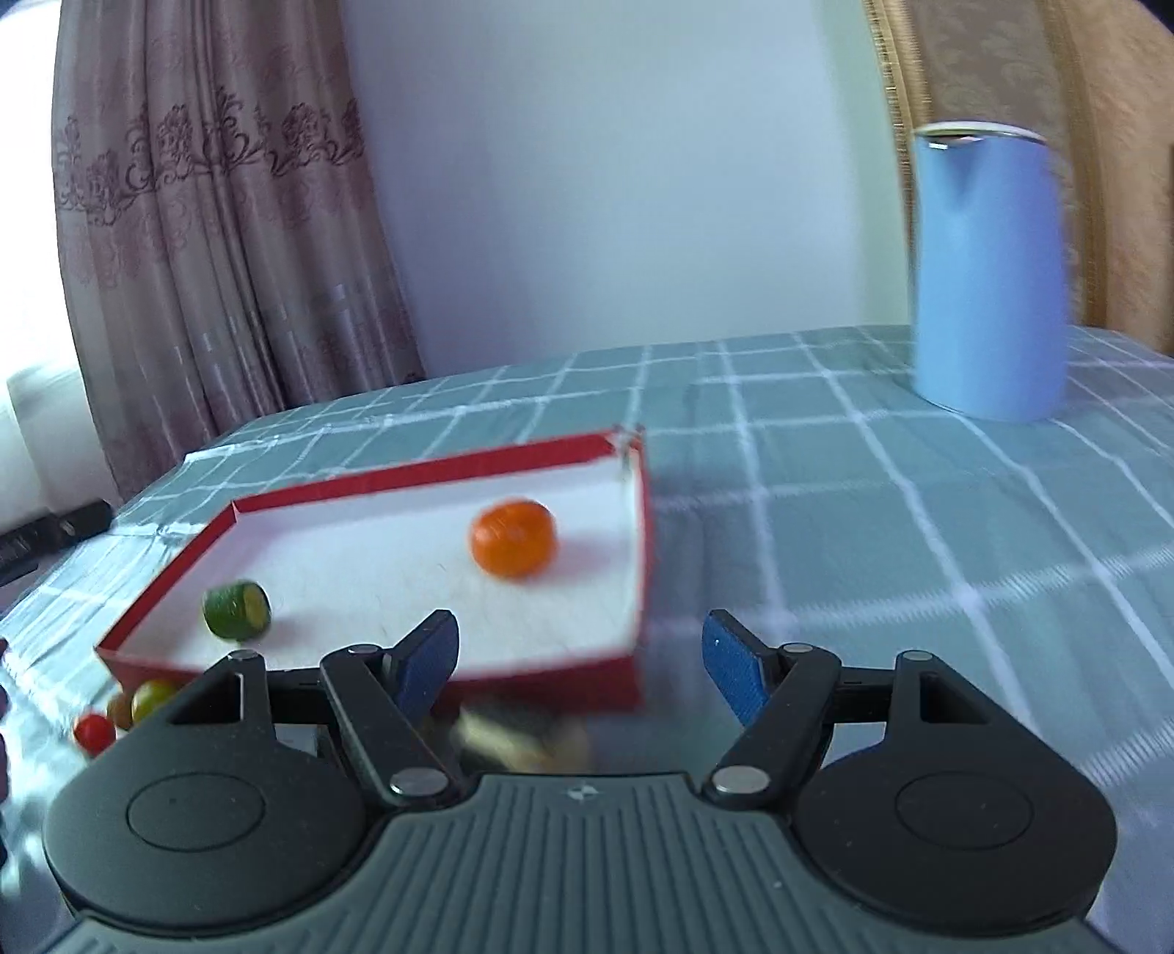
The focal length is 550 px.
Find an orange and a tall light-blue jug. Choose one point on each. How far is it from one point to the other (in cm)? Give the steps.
Orange: pixel (513, 547), depth ~ 27.6 cm
Tall light-blue jug: pixel (986, 271), depth ~ 30.8 cm
Gap across the image ~ 39.3 cm
Depth gap = 30.8 - 27.6 = 3.2 cm
Total distance = sqrt(gap across the image**2 + depth gap**2) = sqrt(39.3**2 + 3.2**2) = 39.4 cm
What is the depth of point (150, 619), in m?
0.279
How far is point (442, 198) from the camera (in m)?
1.215
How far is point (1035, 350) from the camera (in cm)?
30.7
